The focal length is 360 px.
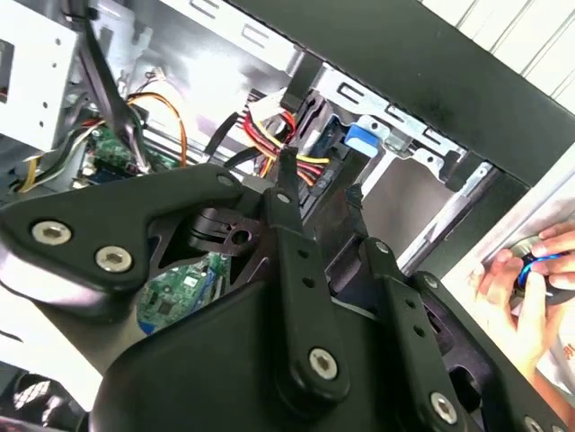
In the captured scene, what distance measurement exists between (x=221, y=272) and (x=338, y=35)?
29.7 centimetres

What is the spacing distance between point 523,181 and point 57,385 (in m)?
0.414

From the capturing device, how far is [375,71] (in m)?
0.147

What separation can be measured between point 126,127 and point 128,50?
5.3cm

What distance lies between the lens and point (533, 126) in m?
0.160

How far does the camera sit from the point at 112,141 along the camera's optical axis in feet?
1.057

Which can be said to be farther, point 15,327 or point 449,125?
point 449,125

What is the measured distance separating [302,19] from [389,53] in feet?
0.124

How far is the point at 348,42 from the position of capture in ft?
0.465

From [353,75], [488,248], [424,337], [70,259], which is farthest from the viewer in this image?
[488,248]

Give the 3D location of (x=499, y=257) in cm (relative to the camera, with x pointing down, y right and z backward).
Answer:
(4.9, 24.2, -40.1)

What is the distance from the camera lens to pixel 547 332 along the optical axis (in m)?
0.391

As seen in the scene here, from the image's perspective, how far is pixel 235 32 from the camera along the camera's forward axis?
142mm

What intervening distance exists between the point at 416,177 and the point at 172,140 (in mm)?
219

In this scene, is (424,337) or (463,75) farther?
(463,75)

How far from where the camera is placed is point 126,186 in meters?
0.085

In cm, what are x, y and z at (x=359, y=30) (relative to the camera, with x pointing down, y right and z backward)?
(-7.2, 2.9, -13.9)

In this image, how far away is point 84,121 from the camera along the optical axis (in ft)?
0.931

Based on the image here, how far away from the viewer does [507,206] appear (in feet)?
0.591

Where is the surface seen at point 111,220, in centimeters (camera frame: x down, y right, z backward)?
(0.1, -3.6, -7.4)

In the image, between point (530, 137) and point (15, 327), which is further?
point (530, 137)

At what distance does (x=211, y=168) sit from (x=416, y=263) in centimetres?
13.9

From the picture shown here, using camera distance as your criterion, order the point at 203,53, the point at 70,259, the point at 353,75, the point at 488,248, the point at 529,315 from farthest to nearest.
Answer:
the point at 488,248, the point at 529,315, the point at 203,53, the point at 353,75, the point at 70,259
